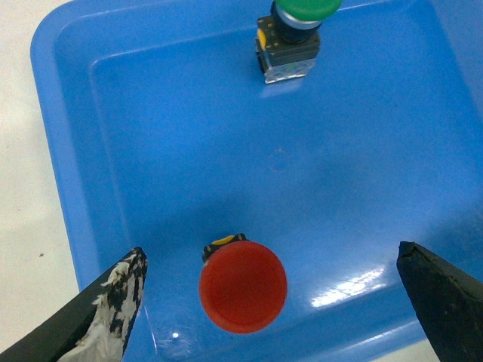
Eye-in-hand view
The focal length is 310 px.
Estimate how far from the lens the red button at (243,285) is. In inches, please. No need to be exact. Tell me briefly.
Approximately 5 in.
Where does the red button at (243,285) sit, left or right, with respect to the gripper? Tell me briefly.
Left!
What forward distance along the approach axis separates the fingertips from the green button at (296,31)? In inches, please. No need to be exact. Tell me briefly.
5 in in the pointing direction.
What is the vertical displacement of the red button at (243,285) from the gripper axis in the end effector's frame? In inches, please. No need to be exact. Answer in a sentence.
I'd say 1 in down.
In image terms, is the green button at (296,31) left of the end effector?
No
